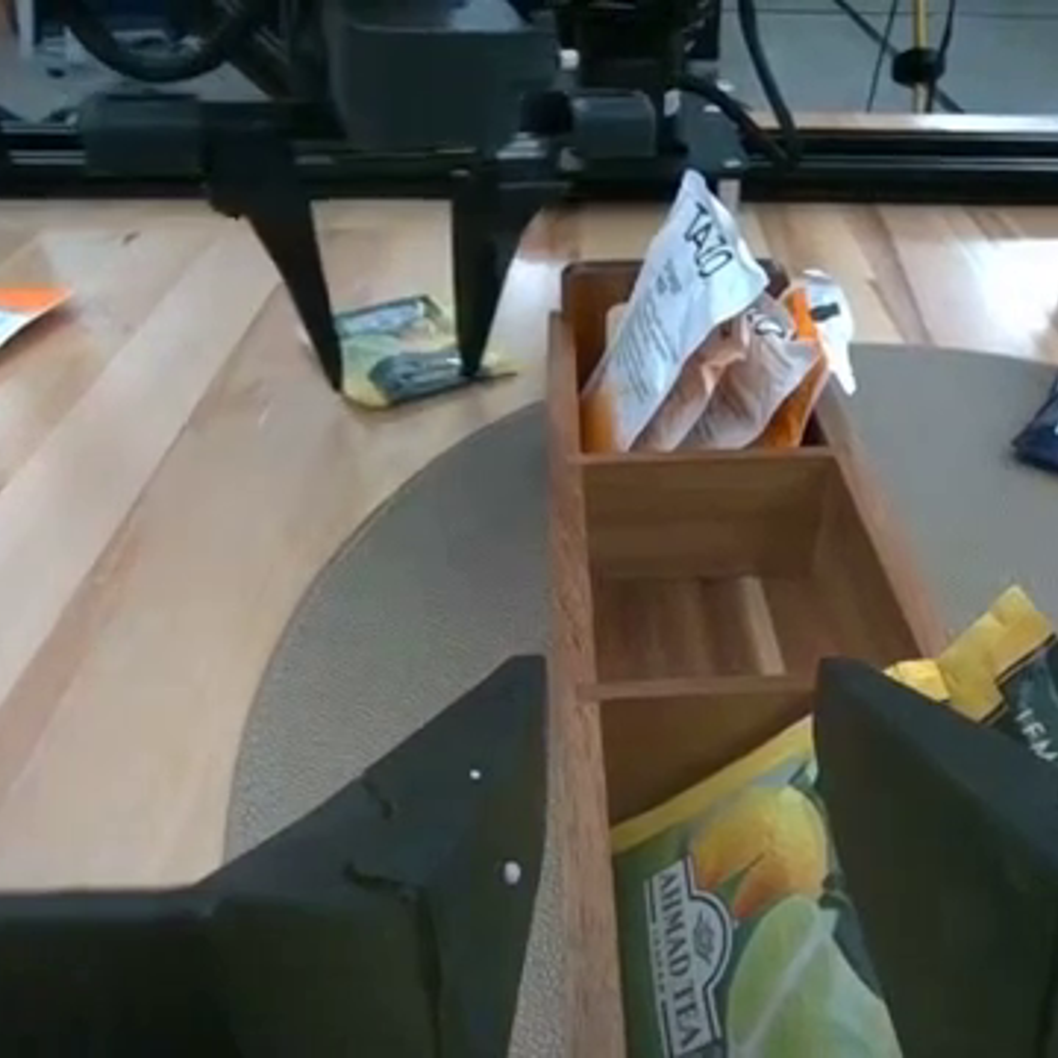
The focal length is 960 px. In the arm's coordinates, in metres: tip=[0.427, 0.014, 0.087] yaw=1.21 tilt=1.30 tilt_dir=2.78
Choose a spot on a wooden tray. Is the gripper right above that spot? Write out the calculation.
Wooden tray: pixel (733, 574)
Spot straight below the gripper: (664, 1030)
Offset right in the image ≈ 0.024 m
Offset up in the image ≈ 0.129 m
Image right, in the arm's axes = (cos(yaw), sin(yaw)) = (cos(1.21), sin(1.21)) = (0.353, 0.936)
Image up, in the arm's axes = (-sin(yaw), cos(yaw)) = (-0.936, 0.353)
Move = offset right · image right + offset up · image up = 0.024 · (0.353, 0.936) + 0.129 · (-0.936, 0.353) = (-0.112, 0.068) m
Goal = tip + move = (0.427, 0.014) + (-0.112, 0.068) = (0.315, 0.082) m
Length of the move = √((-0.112)² + 0.068²) = 0.131 m
Lined up (within 0.02 m)? 0.131 ≥ 0.02, so no
